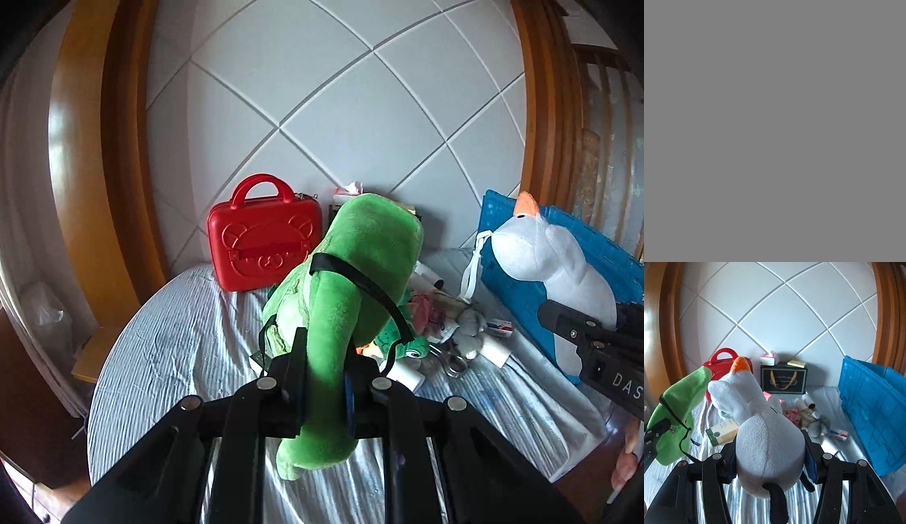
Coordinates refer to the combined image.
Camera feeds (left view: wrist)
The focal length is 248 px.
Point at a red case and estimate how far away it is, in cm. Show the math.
Position in the image: (262, 242)
Opposite edges: (216, 272), (300, 194)
Apparent size = sqrt((300 - 216)^2 + (272 - 194)^2) = 115 px
Real size ≈ 29.5 cm
Distance = focal length * real size / apparent size = 248 * 29.5 / 115 = 63.6 cm
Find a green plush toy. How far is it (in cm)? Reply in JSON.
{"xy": [355, 282], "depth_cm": 10.9}
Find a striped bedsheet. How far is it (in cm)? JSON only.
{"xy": [169, 343], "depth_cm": 47.9}
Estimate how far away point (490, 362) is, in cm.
42.5
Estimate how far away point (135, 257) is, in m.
0.665
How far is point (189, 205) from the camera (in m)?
0.731
